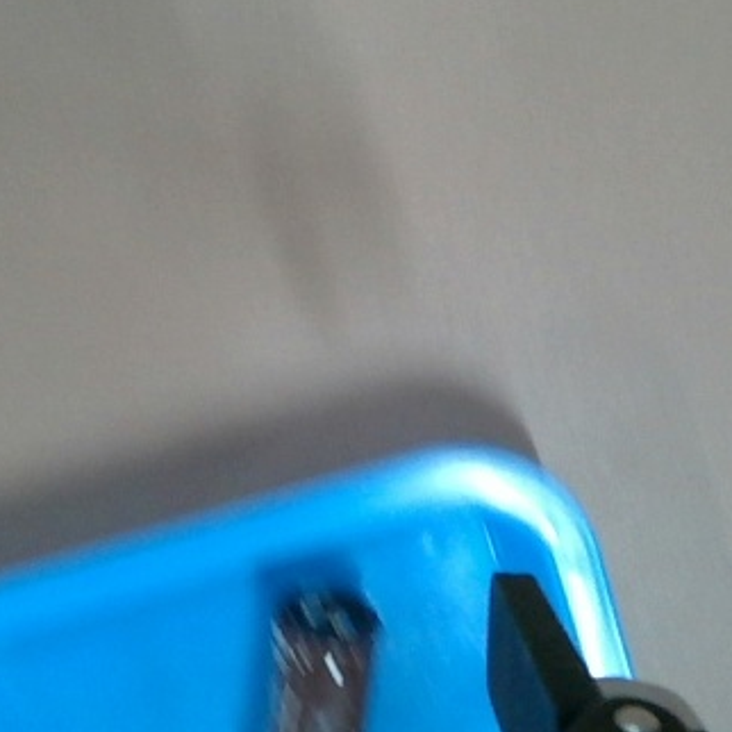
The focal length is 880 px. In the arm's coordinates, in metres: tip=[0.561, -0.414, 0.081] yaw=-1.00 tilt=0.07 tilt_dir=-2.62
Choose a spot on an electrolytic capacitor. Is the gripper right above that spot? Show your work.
Electrolytic capacitor: at (326, 630)
Going straight down, the gripper lands at: (243, 502)
Gap right in the picture ~ 0.020 m
Gap up in the picture ~ -0.040 m
Picture right, in the arm's axes = (cos(yaw), sin(yaw)) = (cos(-1.00), sin(-1.00)) = (0.540, -0.841)
Picture up, in the arm's axes = (-sin(yaw), cos(yaw)) = (0.841, 0.540)
Move = gap right * picture right + gap up * picture up = 0.020 * (0.540, -0.841) + (-0.040) * (0.841, 0.540) = (-0.023, -0.038) m
Goal = tip + move = (0.561, -0.414) + (-0.023, -0.038) = (0.538, -0.452) m
Length of the move = sqrt((-0.023)**2 + (-0.038)**2) = 0.044 m
Lined up (within 0.02 m)? 0.044 >= 0.02, so no
